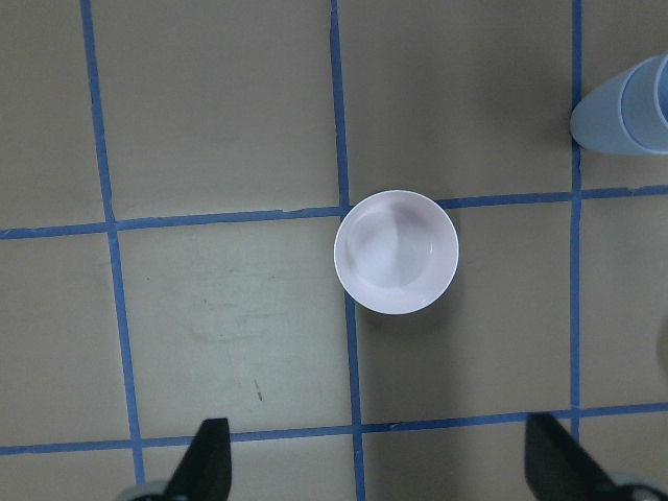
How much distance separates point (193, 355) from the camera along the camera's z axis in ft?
1.681

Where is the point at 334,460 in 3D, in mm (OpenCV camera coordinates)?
(-2, 228, 530)

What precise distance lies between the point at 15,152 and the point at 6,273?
124 mm

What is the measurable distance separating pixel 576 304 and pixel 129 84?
1.670 ft

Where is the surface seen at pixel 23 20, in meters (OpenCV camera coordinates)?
(-0.304, -0.225, 0.466)

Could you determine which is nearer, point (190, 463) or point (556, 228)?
point (190, 463)

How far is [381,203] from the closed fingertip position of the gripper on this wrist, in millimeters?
332

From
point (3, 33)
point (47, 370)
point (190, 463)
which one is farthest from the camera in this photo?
point (47, 370)

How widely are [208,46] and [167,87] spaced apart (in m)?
0.056

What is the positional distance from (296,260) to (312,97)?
0.539 ft

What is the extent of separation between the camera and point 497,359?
0.518m

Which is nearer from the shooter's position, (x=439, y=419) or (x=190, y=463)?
(x=190, y=463)

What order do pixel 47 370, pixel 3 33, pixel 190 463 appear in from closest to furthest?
1. pixel 190 463
2. pixel 3 33
3. pixel 47 370

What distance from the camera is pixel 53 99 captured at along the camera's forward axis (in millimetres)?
476

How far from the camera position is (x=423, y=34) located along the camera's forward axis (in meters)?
0.474

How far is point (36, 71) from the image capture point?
473 millimetres

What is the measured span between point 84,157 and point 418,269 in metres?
0.356

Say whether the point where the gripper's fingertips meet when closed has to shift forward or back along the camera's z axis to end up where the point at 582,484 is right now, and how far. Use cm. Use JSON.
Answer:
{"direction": "back", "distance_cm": 5.0}

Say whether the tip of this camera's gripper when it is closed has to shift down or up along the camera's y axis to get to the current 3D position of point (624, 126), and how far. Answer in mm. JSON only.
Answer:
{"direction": "up", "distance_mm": 159}

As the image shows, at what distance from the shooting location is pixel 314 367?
20.32 inches

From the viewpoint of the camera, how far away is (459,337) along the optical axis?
1.688 feet

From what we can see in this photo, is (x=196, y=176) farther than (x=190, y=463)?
Yes

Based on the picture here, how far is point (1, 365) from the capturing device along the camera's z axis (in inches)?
20.06

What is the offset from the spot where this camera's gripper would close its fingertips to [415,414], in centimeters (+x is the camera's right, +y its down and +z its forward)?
(7.3, 11.9, 36.4)

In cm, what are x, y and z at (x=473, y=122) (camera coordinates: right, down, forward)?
(13.7, -13.1, 48.6)

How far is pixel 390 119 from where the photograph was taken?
1.589ft

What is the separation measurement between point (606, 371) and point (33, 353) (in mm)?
612
